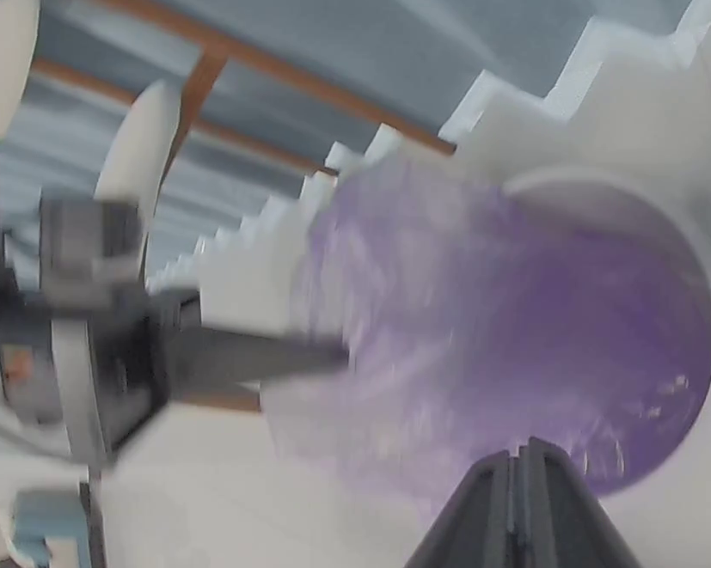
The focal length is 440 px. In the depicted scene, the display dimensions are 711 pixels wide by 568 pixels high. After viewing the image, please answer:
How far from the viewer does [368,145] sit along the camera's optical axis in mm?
841

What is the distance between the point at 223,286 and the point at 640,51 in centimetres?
119.0

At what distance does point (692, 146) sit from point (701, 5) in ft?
0.645

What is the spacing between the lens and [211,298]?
4.619 feet

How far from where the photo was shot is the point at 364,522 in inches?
28.75

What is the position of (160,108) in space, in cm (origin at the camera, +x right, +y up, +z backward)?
(-21.8, 17.6, -46.5)

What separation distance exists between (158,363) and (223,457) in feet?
3.506

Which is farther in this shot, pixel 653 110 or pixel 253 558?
pixel 253 558

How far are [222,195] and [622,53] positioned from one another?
0.898 meters

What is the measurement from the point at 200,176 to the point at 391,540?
0.774 m

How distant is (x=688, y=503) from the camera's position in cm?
33.0

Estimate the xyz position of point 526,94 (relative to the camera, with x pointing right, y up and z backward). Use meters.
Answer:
(0.239, 0.280, -0.584)

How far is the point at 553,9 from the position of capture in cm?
42.5

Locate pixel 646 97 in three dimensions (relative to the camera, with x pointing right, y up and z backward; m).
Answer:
(0.336, 0.225, -0.422)

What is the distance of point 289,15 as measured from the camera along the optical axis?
485 millimetres

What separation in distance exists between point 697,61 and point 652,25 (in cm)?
7.4

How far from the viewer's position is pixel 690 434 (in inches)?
7.20

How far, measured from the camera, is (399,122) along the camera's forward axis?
0.640 m

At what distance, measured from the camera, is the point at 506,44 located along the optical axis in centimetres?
44.6

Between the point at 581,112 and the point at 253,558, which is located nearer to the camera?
the point at 581,112
